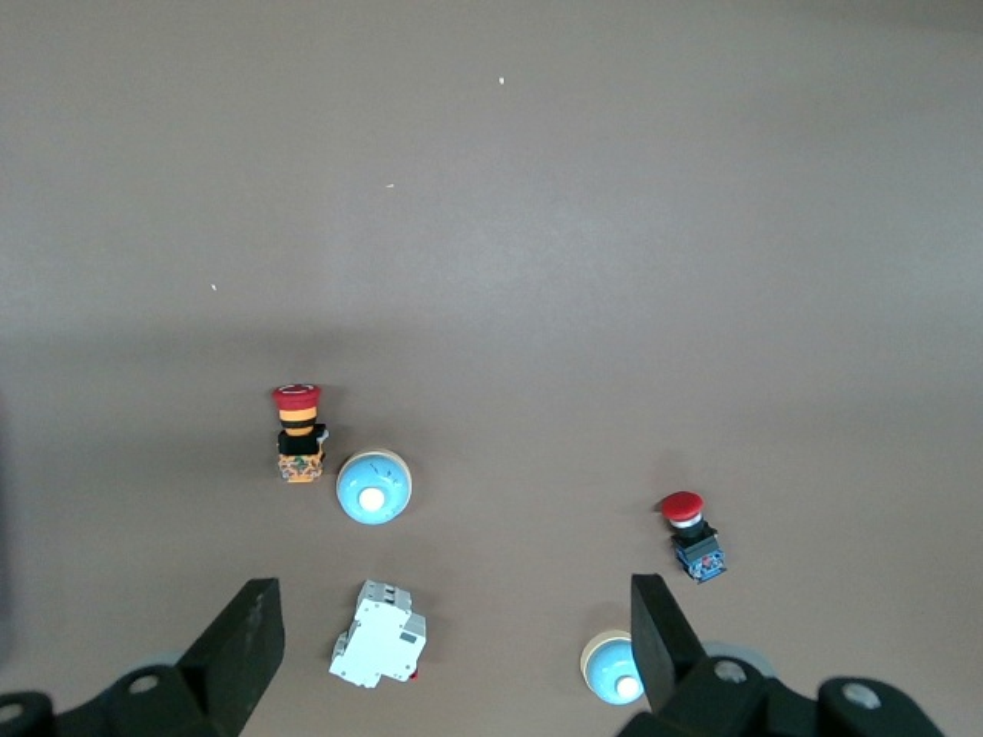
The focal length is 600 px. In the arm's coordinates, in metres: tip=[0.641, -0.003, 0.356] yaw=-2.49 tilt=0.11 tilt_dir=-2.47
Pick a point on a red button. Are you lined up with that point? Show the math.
Red button: pixel (691, 538)
Spot straight below the gripper: (432, 393)
Gap right in the picture ≈ 0.234 m
Gap up in the picture ≈ -0.140 m
Picture right, in the arm's axes = (cos(yaw), sin(yaw)) = (cos(-2.49), sin(-2.49)) = (-0.795, -0.606)
Picture up, in the arm's axes = (-sin(yaw), cos(yaw)) = (0.606, -0.795)
Move = gap right · picture right + gap up · picture up = 0.234 · (-0.795, -0.606) + (-0.140) · (0.606, -0.795) = (-0.271, -0.031) m
New position = tip + move = (0.641, -0.003) + (-0.271, -0.031) = (0.370, -0.034) m
Length of the move = √((-0.271)² + (-0.031)²) = 0.273 m
Lined up (within 0.02 m)? 0.273 ≥ 0.02, so no
